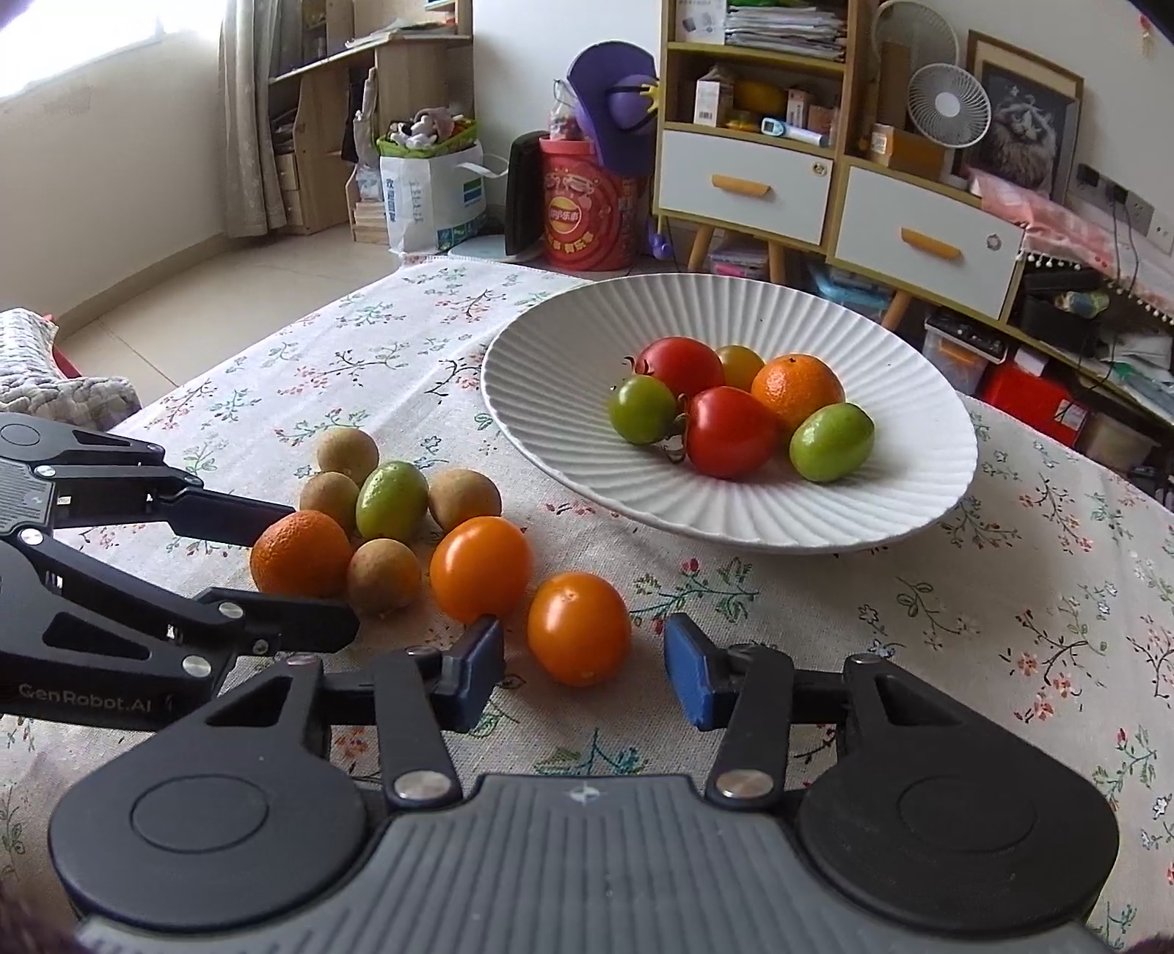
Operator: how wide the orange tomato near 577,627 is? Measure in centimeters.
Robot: 3 centimeters
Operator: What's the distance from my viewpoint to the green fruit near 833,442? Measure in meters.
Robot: 0.18 meters
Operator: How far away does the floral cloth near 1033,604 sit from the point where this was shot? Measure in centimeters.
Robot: 17 centimeters
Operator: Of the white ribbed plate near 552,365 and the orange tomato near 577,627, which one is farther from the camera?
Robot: The white ribbed plate
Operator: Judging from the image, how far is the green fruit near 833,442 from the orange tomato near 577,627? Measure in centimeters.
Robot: 11 centimeters
